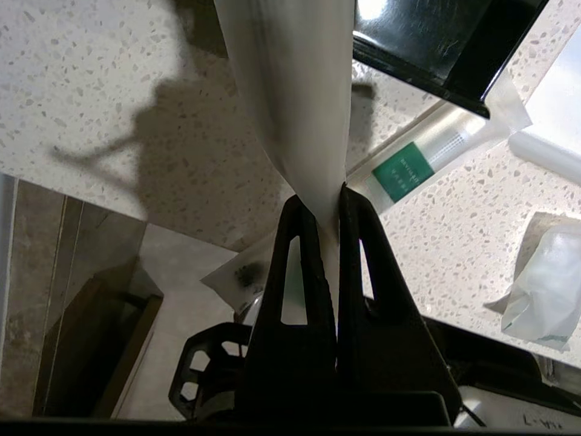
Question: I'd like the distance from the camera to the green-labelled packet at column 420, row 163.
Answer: It's about 22.1cm away.

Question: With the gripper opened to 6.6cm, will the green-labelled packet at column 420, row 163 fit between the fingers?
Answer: Yes

